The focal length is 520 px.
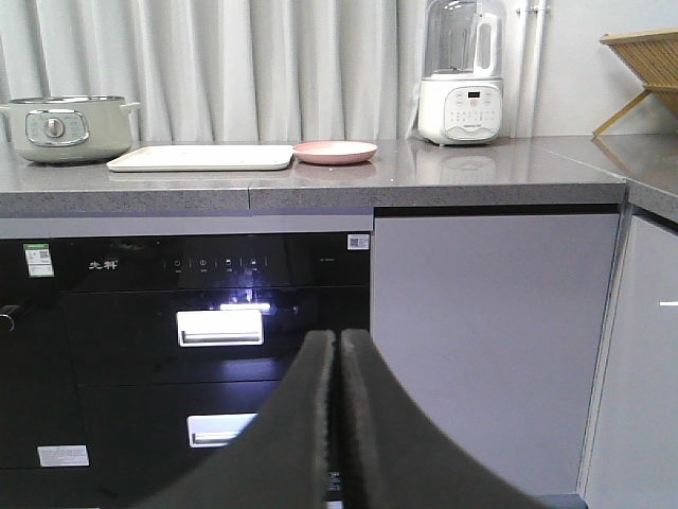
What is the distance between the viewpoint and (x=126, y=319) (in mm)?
1027

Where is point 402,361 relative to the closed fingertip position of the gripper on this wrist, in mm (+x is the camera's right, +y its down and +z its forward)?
(126, 221, 954)

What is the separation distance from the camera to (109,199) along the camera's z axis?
3.068 ft

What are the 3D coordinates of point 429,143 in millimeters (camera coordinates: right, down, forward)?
(246, -260, 1448)

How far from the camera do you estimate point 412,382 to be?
3.577ft

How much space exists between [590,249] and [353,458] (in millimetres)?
1036

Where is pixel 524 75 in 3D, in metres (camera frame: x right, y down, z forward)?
(0.525, -0.462, 1.505)

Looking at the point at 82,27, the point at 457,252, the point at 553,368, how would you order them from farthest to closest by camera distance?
the point at 82,27
the point at 553,368
the point at 457,252

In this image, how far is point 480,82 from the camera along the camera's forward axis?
1.320 meters

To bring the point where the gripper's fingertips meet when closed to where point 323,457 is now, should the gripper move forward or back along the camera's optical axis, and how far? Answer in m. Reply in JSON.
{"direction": "back", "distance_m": 0.050}

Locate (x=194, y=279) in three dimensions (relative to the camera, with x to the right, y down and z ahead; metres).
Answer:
(-0.279, 0.079, 1.006)

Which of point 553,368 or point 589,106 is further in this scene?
point 589,106

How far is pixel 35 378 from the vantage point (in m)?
1.054

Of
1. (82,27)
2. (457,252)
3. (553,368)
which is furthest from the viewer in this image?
(82,27)

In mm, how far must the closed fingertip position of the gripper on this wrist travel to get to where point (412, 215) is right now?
871

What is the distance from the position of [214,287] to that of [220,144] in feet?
1.906

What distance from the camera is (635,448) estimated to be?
973 millimetres

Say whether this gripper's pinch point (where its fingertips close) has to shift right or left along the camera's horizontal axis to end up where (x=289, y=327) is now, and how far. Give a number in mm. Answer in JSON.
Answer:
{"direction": "left", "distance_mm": 101}

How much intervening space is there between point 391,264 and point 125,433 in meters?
0.663

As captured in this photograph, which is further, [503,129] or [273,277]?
[503,129]

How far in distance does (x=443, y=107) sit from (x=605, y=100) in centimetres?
55.8

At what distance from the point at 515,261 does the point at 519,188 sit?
0.481ft

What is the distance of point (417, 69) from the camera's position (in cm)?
150.0

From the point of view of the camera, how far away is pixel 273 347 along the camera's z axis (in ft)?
3.473

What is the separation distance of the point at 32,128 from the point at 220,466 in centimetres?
123.8

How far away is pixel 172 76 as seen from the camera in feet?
4.939
